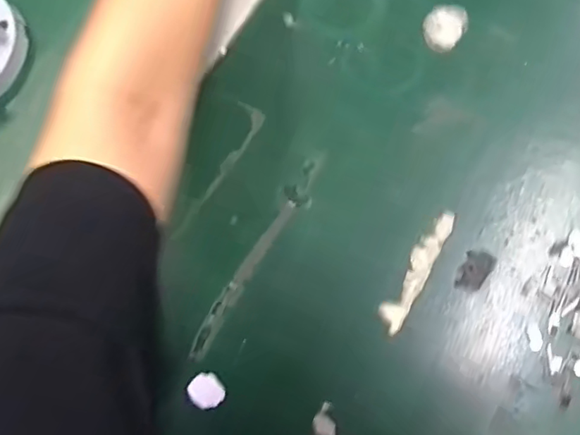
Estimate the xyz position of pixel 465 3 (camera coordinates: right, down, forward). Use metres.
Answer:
(0.126, -0.154, 0.382)

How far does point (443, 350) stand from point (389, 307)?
0.145 ft

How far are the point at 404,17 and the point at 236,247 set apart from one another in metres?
0.20

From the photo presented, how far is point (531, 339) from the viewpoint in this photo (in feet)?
1.04

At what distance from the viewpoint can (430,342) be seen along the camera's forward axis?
34.1cm

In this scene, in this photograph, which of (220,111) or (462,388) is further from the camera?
(220,111)

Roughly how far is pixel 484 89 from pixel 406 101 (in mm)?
55

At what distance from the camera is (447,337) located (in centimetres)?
33.8

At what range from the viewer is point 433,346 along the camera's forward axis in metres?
0.34

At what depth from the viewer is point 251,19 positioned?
41.4 centimetres

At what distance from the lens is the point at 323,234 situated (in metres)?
0.37

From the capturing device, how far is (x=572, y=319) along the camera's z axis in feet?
1.03

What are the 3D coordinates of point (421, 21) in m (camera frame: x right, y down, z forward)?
(0.094, -0.139, 0.385)

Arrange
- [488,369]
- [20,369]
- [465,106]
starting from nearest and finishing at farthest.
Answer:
1. [20,369]
2. [488,369]
3. [465,106]

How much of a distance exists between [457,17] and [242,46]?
154 millimetres

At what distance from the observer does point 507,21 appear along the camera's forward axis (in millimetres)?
373

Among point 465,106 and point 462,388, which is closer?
point 462,388

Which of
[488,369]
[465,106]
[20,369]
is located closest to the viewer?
[20,369]

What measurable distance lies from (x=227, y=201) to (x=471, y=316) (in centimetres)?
17.5

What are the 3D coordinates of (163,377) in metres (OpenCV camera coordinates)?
(-0.071, 0.095, 0.356)

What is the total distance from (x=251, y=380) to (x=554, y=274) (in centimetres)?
20.0

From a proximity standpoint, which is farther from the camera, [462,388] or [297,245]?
[297,245]

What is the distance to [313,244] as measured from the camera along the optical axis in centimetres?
36.8
